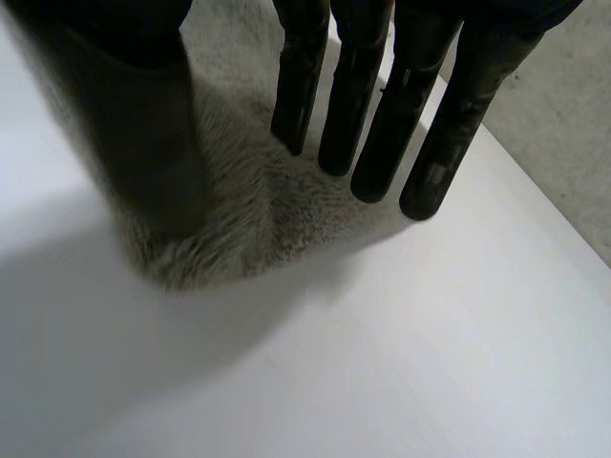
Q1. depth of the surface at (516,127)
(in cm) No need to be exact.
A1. 59cm

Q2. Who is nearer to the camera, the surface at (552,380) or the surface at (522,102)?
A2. the surface at (552,380)

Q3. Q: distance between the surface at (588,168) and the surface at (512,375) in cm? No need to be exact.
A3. 46cm

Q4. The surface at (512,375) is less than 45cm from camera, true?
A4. yes

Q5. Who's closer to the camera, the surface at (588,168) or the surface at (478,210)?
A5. the surface at (478,210)

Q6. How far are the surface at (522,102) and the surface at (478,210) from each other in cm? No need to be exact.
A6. 32cm

